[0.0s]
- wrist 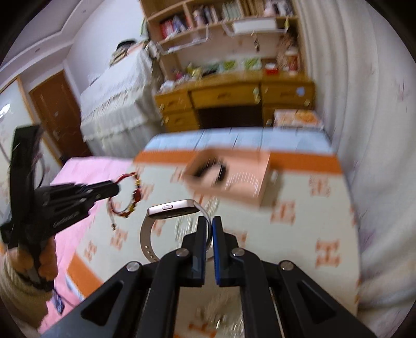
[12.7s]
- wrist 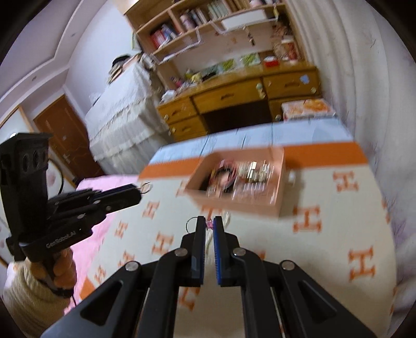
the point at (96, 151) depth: 184.1 centimetres
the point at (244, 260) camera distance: 7.1 centimetres
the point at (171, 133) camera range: 131.3 centimetres
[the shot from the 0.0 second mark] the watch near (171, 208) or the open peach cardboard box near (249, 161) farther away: the open peach cardboard box
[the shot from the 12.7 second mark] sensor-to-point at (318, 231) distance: 18.2 centimetres
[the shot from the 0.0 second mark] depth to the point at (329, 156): 32.7 centimetres
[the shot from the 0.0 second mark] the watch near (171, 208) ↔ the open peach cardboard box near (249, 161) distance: 29.0 centimetres
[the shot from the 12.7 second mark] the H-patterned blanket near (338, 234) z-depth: 16.2 centimetres
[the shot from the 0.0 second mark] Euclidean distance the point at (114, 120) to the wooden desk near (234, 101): 118.9 centimetres
